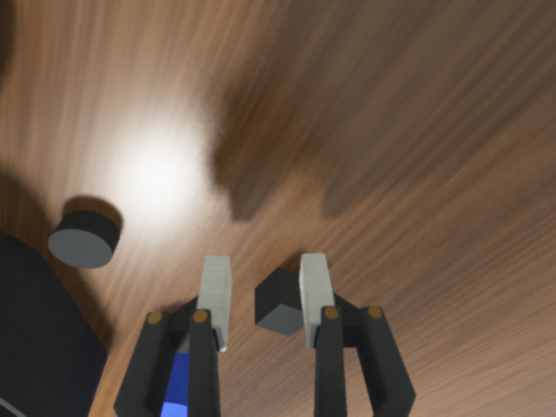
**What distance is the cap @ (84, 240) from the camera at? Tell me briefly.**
Close to 13.7 cm.

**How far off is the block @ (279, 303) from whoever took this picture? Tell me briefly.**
Roughly 15.8 cm from the viewpoint.

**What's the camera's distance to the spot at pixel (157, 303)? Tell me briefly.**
Close to 18.9 cm.

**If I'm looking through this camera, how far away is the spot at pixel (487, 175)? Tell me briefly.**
Approximately 14.3 cm.

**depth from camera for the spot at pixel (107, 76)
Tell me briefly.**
About 10.6 cm from the camera.

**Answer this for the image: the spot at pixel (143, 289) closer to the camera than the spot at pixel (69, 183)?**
nope

